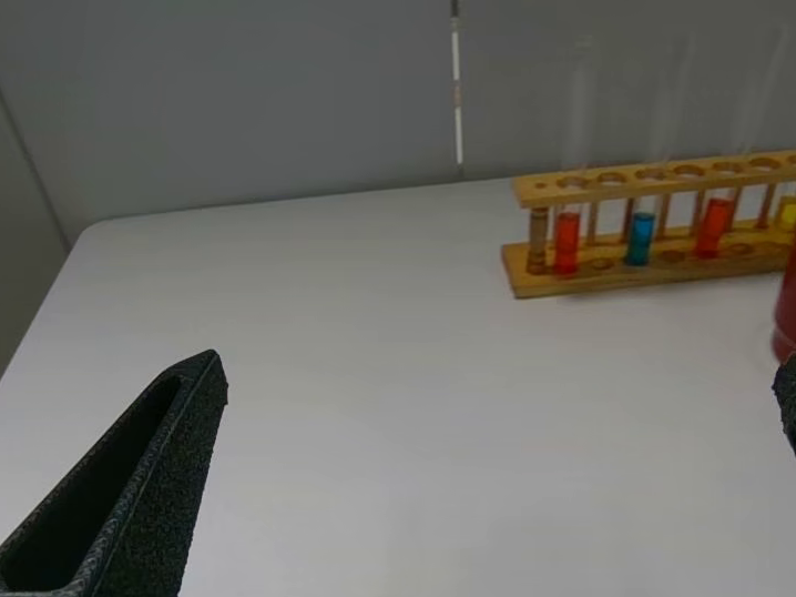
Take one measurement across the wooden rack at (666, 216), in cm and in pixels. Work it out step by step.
True span ~ 8.9 cm
Edges: (661, 164), (674, 281)
Span in the image = sqrt((674 - 661)**2 + (281 - 164)**2) = 118 px
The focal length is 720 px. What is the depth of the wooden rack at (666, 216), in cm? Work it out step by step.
Depth = focal length * true span / span in the image = 720 * 8.9 / 118 = 54.3 cm
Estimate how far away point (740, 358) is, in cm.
48.5
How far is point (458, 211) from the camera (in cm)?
64.8
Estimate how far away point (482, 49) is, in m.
0.662
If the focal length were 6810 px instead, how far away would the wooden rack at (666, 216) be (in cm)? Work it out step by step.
Depth = focal length * true span / span in the image = 6810 * 8.9 / 118 = 513.6 cm
